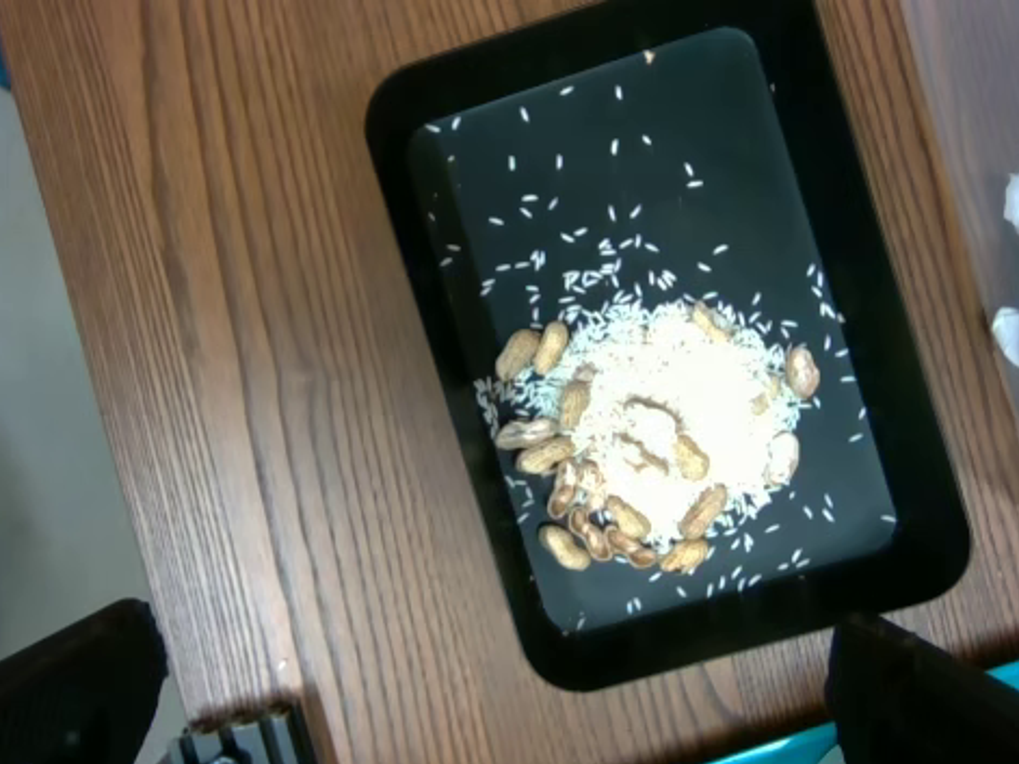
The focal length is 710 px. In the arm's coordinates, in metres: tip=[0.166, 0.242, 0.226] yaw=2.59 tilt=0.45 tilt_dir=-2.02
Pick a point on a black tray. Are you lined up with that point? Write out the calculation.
Black tray: pixel (728, 96)
Going straight down, the gripper lands at: (520, 459)
Error right in the picture: about 0.093 m
Error up in the picture: about 0.165 m
Picture right, in the arm's axes = (cos(yaw), sin(yaw)) = (cos(2.59), sin(2.59)) = (-0.852, 0.524)
Picture up, in the arm's axes = (-sin(yaw), cos(yaw)) = (-0.524, -0.852)
Move = error right * picture right + error up * picture up = 0.093 * (-0.852, 0.524) + 0.165 * (-0.524, -0.852) = (-0.166, -0.092) m
Target = tip + move = (0.166, 0.242) + (-0.166, -0.092) = (0.000, 0.150) m
Distance to move = sqrt((-0.166)^2 + (-0.092)^2) = 0.190 m
Lined up (within 0.02 m)? 0.190 >= 0.02, so no
